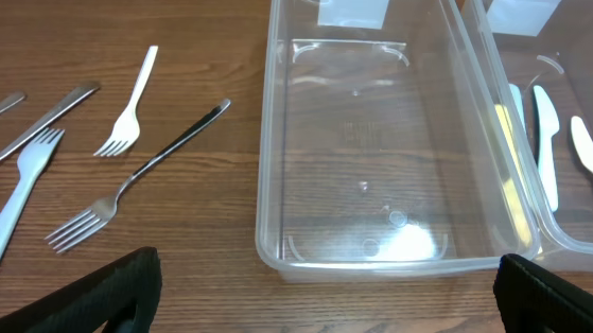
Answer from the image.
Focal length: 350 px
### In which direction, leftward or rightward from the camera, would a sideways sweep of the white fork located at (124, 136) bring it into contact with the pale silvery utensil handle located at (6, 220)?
leftward

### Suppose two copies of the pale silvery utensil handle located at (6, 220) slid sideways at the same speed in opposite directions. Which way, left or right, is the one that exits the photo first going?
left

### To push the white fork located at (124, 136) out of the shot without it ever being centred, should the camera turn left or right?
right

